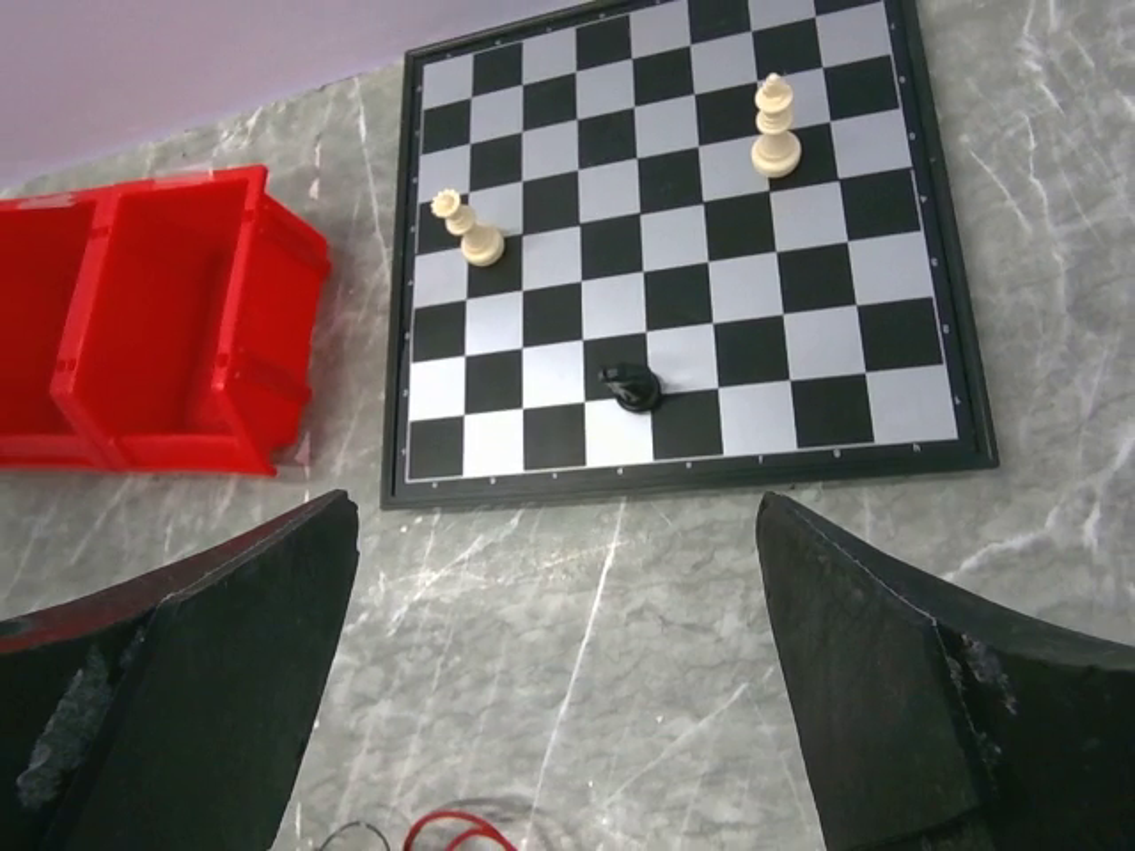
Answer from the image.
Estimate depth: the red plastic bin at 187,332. The camera's distance to the red plastic bin at 187,332 comes out to 48.5 cm.
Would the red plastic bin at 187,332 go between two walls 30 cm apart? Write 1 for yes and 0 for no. 1
